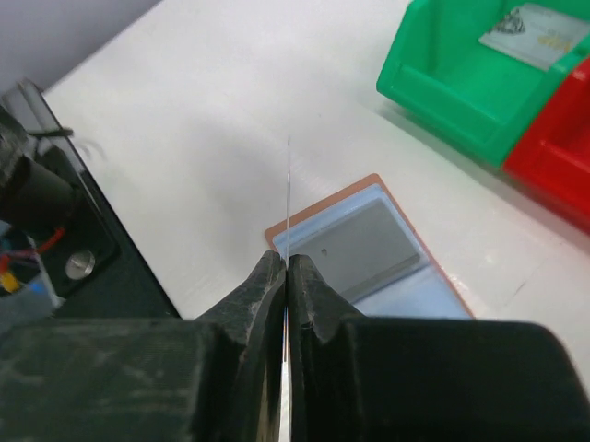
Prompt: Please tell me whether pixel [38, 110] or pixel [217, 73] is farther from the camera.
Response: pixel [38, 110]

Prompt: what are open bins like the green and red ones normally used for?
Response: they're normally used for storing and sorting small items or parts.

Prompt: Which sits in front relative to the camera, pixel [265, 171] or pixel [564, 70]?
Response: pixel [564, 70]

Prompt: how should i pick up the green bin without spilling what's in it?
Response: grip it firmly by a side wall or rim and keep it level as you lift.

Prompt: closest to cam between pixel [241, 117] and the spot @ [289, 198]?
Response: the spot @ [289, 198]

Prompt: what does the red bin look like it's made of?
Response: it looks like it's made of smooth, hard plastic.

